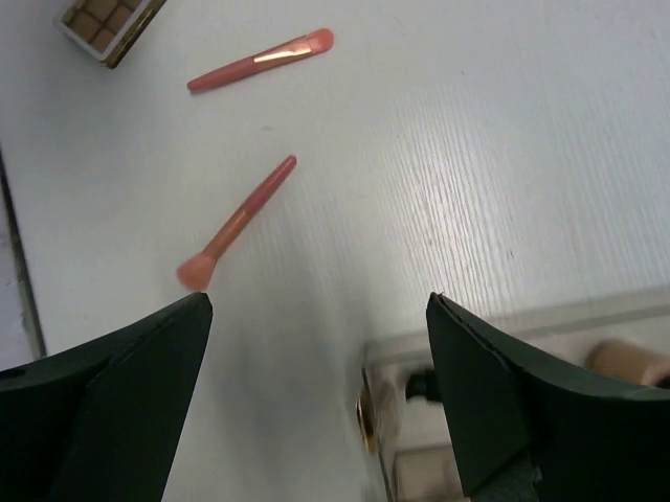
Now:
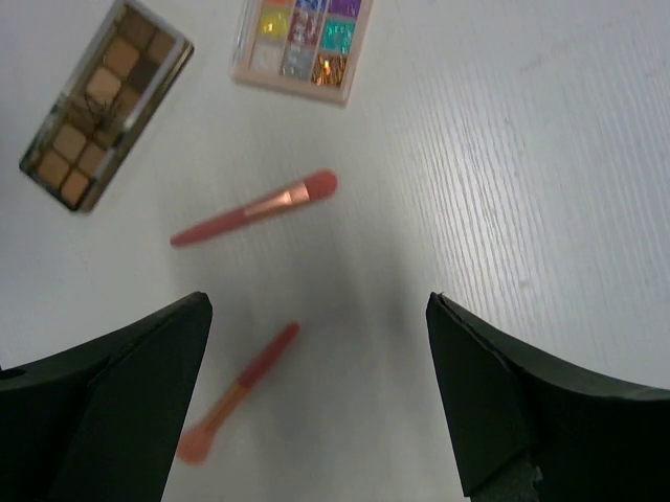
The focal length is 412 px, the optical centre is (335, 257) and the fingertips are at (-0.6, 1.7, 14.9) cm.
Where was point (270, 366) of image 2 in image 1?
[271, 196]
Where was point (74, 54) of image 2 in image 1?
out of view
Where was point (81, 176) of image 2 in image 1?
[109, 33]
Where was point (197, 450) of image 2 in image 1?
[199, 274]
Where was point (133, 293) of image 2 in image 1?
[149, 139]
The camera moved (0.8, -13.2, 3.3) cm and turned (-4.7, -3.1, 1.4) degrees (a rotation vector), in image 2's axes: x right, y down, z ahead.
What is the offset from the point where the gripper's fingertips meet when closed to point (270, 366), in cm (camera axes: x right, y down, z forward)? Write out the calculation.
Same point in image 1: (271, 196)
Lens distortion: small
With the camera's turn undone = (271, 196) rotated by (4.7, 3.1, -1.4) degrees = (291, 163)
Parallax in y = 163 - 366 = -203 px
Pixels from centre = 163 - 257 = -94 px
Depth = (focal length × move down - pixels from centre × move ahead) / parallax = (412 × (-13.2) - (-94) × 3.3) / (-203) = (-5438.4 - (-310.2)) / (-203) = -5128.2 / (-203) = 25.3 cm
Right of the camera = (x - centre x) × depth / focal length = (270 - 335) × 25.3 / 412 = -4.0 cm
Down from the camera = (y - centre y) × depth / focal length = (366 - 257) × 25.3 / 412 = 6.7 cm
From the fingertips = (right, down, depth) - fingertips = (-4.0, 6.7, 25.3) - (-0.6, 1.7, 14.9) = (-3.4, 5.0, 10.4) cm
Between the fingers? no
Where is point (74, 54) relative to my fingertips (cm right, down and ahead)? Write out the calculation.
Same point in image 1: out of view, so can't triangulate
Estimated depth ≈ 25.6 cm
Right of the camera ≈ -16.5 cm
Down from the camera ≈ -12.8 cm
From the fingertips = (right, down, depth) - fingertips = (-16.5, -12.8, 25.6) - (-0.6, 1.7, 14.9) = (-15.9, -14.5, 10.7) cm
Between the fingers? no
